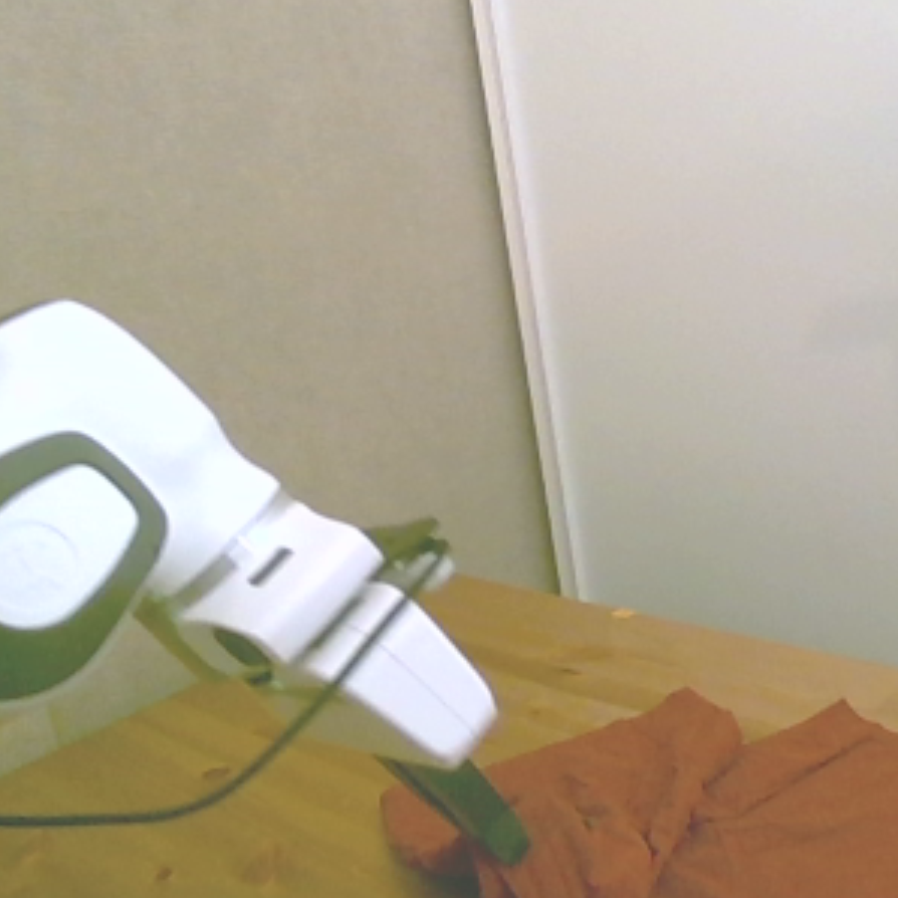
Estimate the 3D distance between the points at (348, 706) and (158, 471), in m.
0.131
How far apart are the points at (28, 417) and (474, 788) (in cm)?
26.9
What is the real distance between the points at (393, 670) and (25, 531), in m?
0.148
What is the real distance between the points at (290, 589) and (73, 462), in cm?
9.7
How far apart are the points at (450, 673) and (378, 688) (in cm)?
3.2
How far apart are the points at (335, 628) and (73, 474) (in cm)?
11.8
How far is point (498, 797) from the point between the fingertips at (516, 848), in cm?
3.6
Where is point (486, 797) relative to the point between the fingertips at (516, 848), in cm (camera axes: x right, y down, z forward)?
-1.3, -3.3, -2.0
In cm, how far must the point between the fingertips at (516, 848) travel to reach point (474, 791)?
4.8
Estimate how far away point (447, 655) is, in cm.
49.4
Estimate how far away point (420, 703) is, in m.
0.484
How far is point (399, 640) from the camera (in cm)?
48.7
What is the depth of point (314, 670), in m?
0.479
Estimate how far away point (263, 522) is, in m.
0.516
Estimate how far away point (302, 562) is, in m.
0.497
